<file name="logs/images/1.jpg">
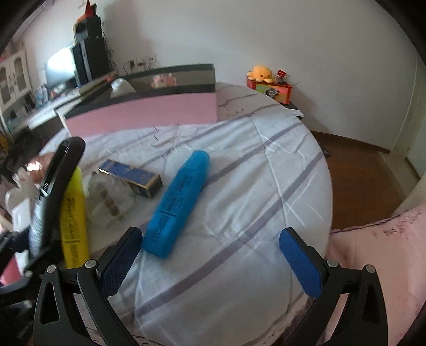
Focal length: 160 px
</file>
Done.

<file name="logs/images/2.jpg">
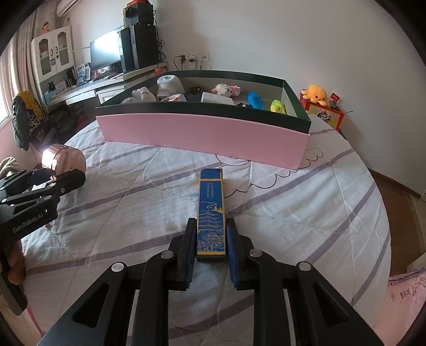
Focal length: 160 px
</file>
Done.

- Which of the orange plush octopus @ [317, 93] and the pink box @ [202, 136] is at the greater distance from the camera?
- Comparing the pink box @ [202, 136] and the orange plush octopus @ [317, 93], the more distant object is the orange plush octopus.
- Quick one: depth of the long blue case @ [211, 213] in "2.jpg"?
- The distance from the camera to the long blue case @ [211, 213] in "2.jpg" is 10.9 centimeters.
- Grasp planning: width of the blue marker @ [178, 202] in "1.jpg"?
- The physical width of the blue marker @ [178, 202] in "1.jpg" comes out to 2.4 centimeters.
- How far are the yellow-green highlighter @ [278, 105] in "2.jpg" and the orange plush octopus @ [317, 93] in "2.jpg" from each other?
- The yellow-green highlighter @ [278, 105] in "2.jpg" and the orange plush octopus @ [317, 93] in "2.jpg" sit about 88.0 centimeters from each other.
